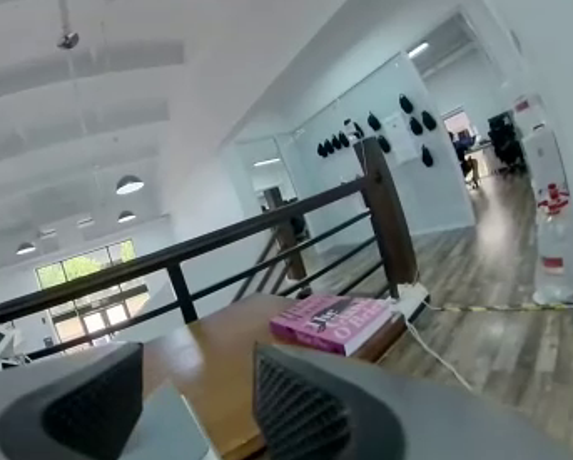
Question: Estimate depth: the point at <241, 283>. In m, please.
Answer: around 2.70 m

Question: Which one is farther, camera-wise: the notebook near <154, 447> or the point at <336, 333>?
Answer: the point at <336, 333>

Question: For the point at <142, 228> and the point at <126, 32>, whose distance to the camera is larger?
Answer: the point at <142, 228>

